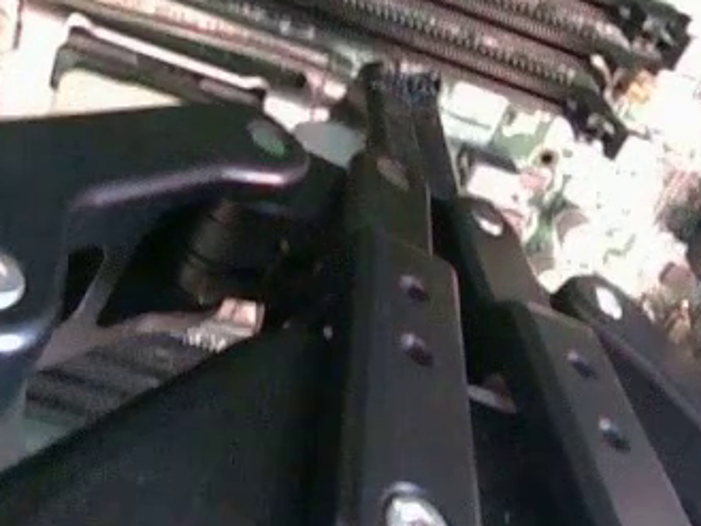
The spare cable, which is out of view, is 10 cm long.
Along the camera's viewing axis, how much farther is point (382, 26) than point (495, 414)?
My estimate is 6.4 centimeters.
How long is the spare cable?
10 cm
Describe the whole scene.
Black mechanical gripper parts with screws and rivets fill much of the view, reaching in from the left and bottom. Behind them is a brightly lit, pale board with electronic parts on it. The picture is somewhat blurry, and the brightest areas are washed out.
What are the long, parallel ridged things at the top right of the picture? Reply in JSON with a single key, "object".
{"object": "slots"}
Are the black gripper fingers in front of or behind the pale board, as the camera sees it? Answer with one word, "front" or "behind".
Front
